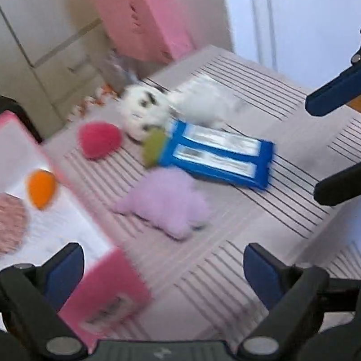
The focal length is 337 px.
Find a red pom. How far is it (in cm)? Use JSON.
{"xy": [98, 139], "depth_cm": 45.8}
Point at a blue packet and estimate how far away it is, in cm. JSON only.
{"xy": [218, 153], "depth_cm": 39.0}
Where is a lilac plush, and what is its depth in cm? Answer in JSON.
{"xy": [163, 206], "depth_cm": 35.3}
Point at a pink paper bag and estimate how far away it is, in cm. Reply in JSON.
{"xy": [141, 17], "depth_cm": 89.4}
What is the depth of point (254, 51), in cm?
85.3
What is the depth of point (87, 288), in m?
0.238
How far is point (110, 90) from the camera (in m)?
1.340
